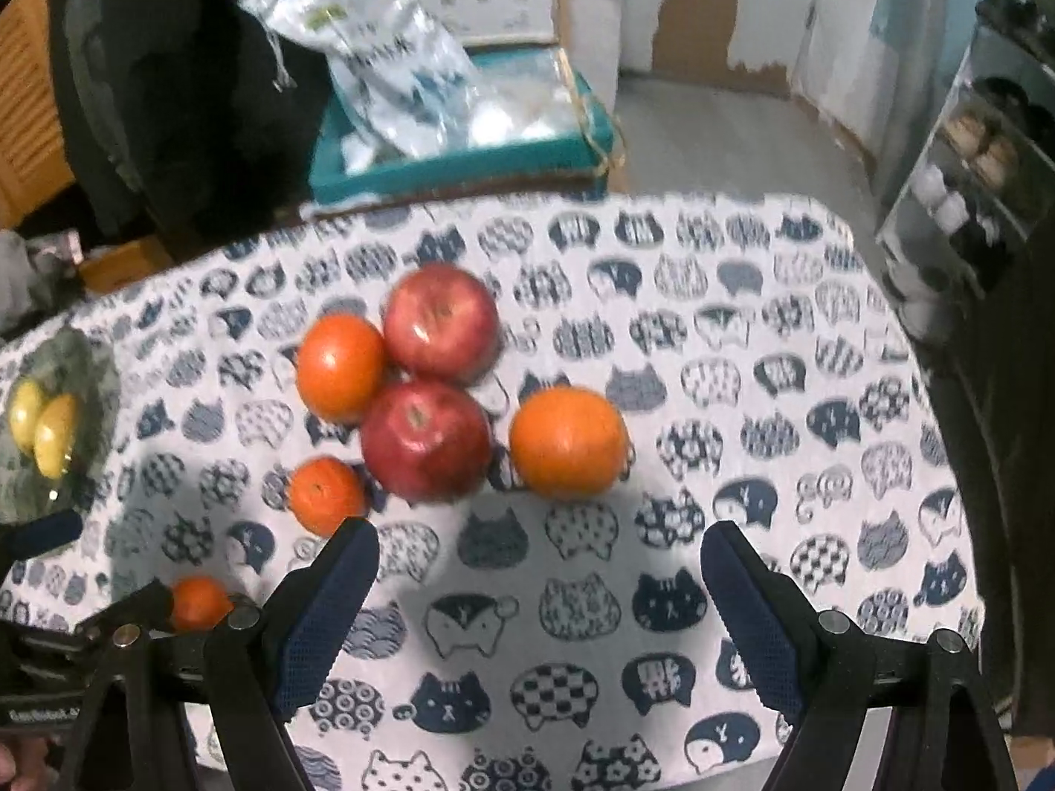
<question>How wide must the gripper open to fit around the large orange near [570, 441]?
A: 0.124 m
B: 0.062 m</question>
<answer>B</answer>
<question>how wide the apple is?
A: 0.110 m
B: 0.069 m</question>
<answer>B</answer>
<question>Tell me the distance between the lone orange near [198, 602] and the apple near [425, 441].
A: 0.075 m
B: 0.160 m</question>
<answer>B</answer>
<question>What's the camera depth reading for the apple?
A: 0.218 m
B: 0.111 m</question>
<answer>A</answer>
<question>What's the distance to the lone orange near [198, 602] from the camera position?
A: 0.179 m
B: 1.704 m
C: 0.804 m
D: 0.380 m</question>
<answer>A</answer>
